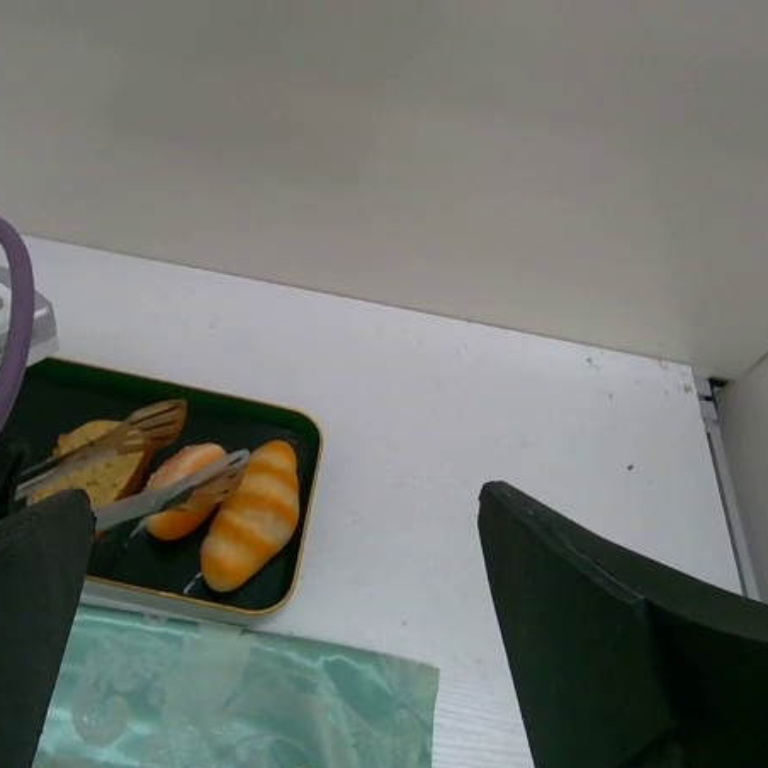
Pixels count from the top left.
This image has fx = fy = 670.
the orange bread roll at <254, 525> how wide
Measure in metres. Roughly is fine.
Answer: 0.05
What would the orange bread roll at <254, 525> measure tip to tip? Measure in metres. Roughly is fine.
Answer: 0.12
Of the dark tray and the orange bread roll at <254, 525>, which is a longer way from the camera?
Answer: dark tray
